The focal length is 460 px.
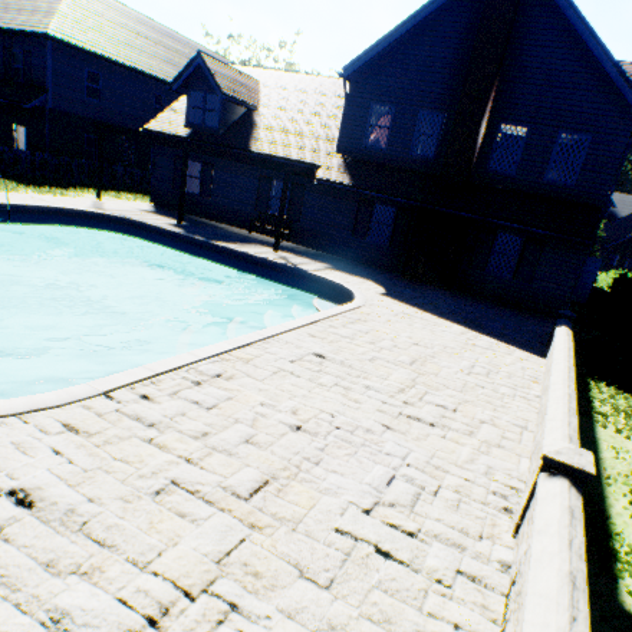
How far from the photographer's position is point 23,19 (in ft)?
92.0

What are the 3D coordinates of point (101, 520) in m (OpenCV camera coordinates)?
(-1.69, 1.63, 3.62)

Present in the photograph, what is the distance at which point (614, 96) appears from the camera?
1473cm

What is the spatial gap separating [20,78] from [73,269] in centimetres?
2186

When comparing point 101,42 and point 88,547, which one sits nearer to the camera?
point 88,547

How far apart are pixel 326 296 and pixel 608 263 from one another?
6583 centimetres

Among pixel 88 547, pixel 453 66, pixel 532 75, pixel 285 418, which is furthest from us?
pixel 453 66

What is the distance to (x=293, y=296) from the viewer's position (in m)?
15.7

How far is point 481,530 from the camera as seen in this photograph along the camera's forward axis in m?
4.23

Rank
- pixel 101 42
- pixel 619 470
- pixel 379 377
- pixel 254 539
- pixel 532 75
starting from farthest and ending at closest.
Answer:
pixel 101 42 → pixel 532 75 → pixel 379 377 → pixel 619 470 → pixel 254 539

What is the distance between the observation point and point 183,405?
5.58 meters

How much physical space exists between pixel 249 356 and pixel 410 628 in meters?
4.94

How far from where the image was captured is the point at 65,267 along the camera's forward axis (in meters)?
18.6

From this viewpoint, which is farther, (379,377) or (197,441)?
(379,377)

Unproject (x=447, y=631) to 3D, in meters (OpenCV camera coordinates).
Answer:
(0.96, 2.30, 3.10)

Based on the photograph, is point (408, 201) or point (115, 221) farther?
point (115, 221)

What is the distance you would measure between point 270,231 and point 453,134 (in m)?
8.93

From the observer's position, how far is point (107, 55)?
29.2m

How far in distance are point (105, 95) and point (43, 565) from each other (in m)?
32.4

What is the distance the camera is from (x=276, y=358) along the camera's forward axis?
759cm

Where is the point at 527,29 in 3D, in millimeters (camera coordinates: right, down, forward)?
(7073, -9418, 15681)

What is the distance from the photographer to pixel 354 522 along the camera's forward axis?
4.06m

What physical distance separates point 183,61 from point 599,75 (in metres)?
31.1
